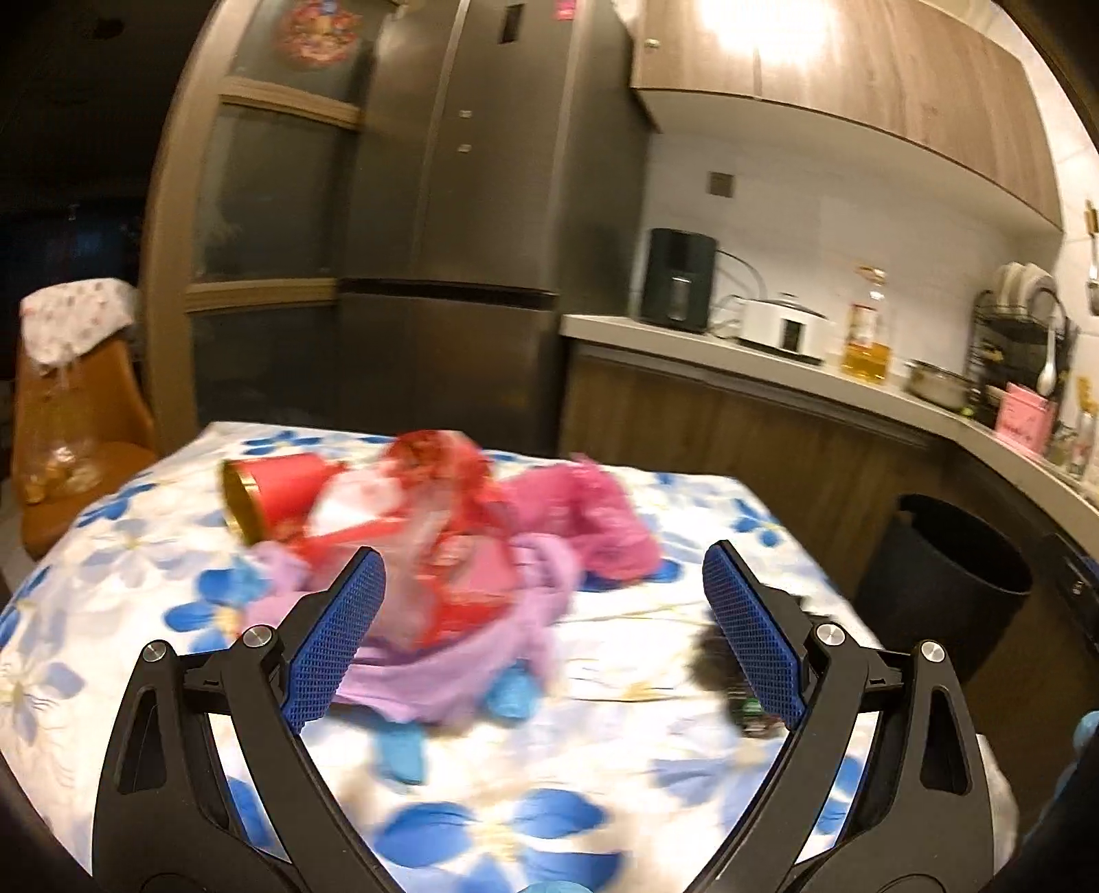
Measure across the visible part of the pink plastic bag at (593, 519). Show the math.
Physical size: about 12.5 cm
Opposite edges: (518, 474), (660, 560)
Apparent size = sqrt((660 - 518)^2 + (560 - 474)^2) = 166 px
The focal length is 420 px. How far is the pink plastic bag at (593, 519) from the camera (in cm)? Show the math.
Depth = focal length * physical size / apparent size = 420 * 12.5 / 166 = 31.6 cm
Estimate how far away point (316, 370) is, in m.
1.204
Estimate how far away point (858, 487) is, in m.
0.745
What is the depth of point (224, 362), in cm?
88.7
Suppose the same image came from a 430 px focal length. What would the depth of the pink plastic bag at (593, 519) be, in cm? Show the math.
Depth = focal length * physical size / apparent size = 430 * 12.5 / 166 = 32.4 cm
